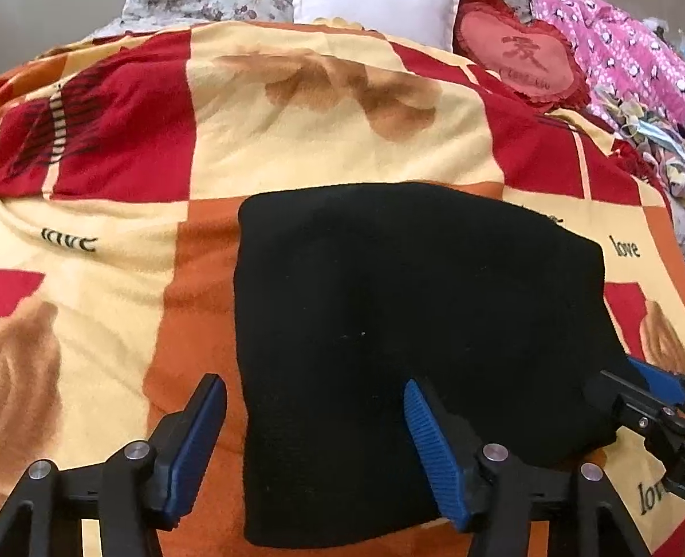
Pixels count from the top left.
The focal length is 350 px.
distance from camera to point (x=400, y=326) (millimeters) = 128
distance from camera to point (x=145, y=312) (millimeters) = 162
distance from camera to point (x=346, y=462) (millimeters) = 99
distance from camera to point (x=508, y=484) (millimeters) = 61
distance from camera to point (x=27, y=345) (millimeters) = 132
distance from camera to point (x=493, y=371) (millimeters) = 130
